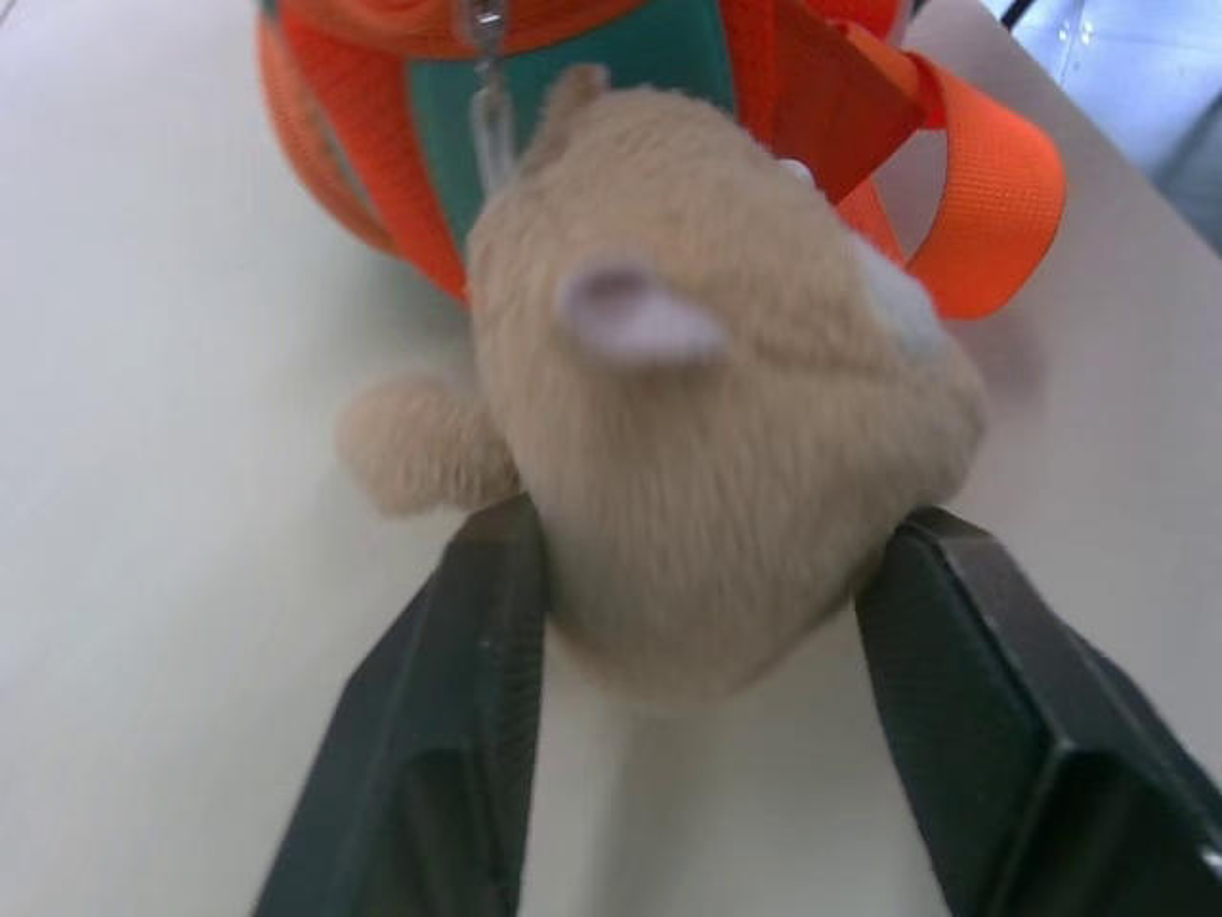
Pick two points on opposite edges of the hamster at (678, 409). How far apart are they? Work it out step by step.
True size ≈ 6.1 cm
Edges: (466, 244), (871, 559)
Apparent size = √((871 - 466)² + (559 - 244)²) = 513 px
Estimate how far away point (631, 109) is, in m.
0.094
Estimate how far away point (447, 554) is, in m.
0.078
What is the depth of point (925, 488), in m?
0.082
